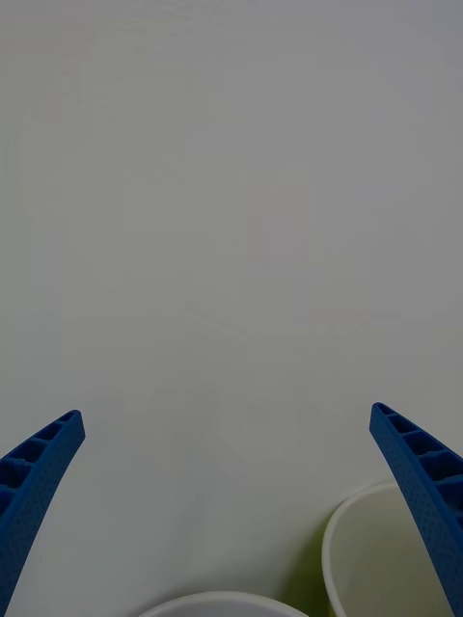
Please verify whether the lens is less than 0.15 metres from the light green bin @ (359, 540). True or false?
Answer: False.
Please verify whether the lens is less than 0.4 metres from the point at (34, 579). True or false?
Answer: True.
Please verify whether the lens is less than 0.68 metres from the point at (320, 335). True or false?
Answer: True.
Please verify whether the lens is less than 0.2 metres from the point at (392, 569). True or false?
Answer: False.
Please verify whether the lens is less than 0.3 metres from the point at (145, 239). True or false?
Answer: True.
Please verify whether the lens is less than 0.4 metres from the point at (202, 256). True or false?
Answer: True.
